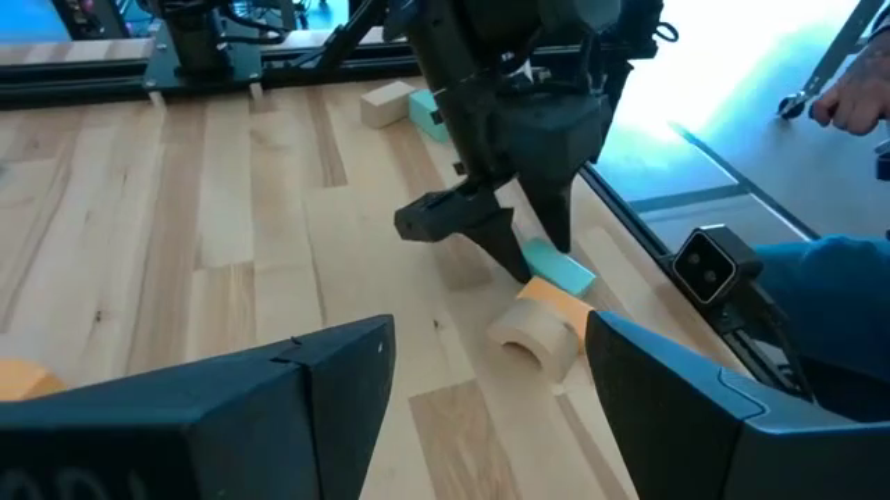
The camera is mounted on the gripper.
To move the view from the small block at x=422, y=103 over to the orange block at x=29, y=382, should the camera pan right or left?
left
First claim: the small block at x=422, y=103 is closer to the camera than the orange block at x=29, y=382. Second claim: the orange block at x=29, y=382 is closer to the camera than the small block at x=422, y=103. Which should be rejected, the second claim or the first claim?
the first claim
Taking image rows numbered from the top, is the row of the orange block at x=29, y=382 minus the row of the small block at x=422, y=103 negative or positive?
positive
If a torch held at the camera lights two identical objects, which ends up lit more strongly, the small block at x=422, y=103 or the orange block at x=29, y=382?
the orange block
Does a band rising from the image's bottom edge touch the orange block at x=29, y=382 before it touches the small block at x=422, y=103?
yes
With pixel x growing to the right, is the x of the small block at x=422, y=103 minus the x of the orange block at x=29, y=382 negative or positive?
positive
